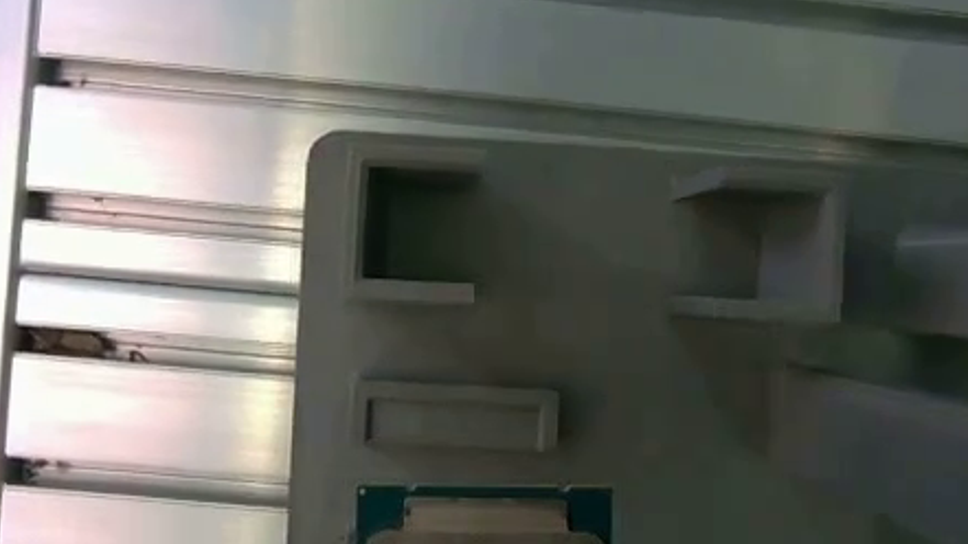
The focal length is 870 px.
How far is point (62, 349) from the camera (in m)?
0.260
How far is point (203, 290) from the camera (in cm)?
25.9
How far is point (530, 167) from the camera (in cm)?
25.4
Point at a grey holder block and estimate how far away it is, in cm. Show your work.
Pixel: (396, 411)
Opposite edges: (354, 412), (556, 422)
Span in the image = √((556 − 354)² + (422 − 412)²) = 202 px
Actual span ≈ 5.6 cm
Depth = focal length × actual span ÷ span in the image = 870 × 5.6 ÷ 202 = 24.1 cm
